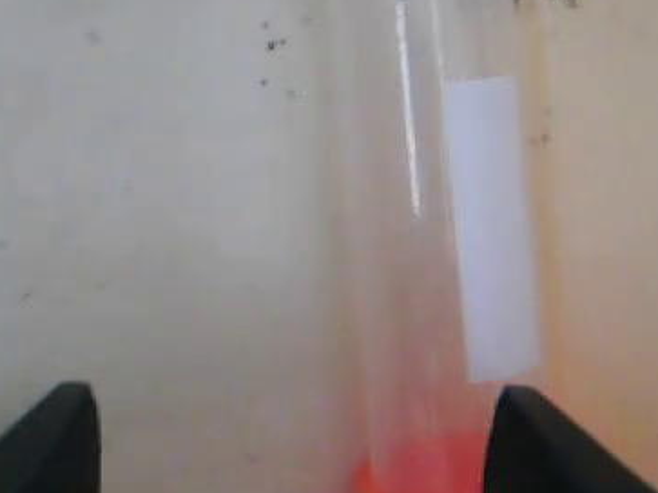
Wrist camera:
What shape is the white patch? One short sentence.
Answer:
It is a long, narrow rectangle.
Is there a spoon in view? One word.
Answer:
No
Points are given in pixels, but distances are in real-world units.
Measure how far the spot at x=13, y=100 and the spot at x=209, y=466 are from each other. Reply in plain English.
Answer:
Somewhere around 65 millimeters.
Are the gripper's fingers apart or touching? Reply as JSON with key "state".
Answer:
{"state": "apart"}
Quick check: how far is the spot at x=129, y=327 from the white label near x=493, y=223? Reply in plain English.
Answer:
Just about 60 millimeters.
